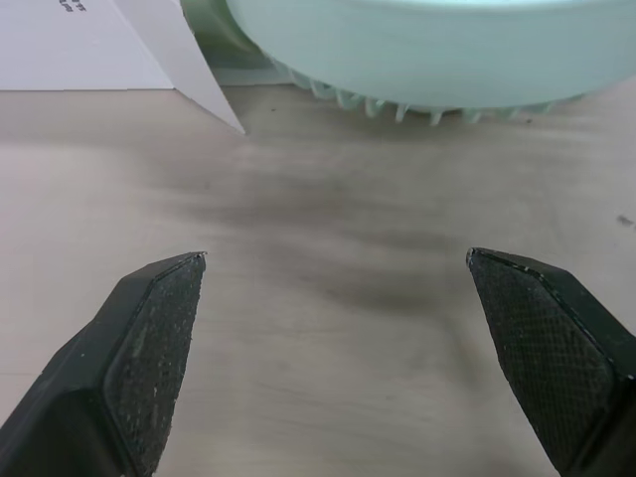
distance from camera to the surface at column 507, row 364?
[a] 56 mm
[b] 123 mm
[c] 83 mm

c

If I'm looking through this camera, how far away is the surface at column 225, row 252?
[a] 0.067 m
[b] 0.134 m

b

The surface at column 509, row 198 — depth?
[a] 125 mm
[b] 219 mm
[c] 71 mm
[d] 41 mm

a

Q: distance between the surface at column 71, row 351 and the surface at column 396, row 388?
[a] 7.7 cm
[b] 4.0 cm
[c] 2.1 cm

a

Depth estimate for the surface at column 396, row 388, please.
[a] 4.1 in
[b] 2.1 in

a

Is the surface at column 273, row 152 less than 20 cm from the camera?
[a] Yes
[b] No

a

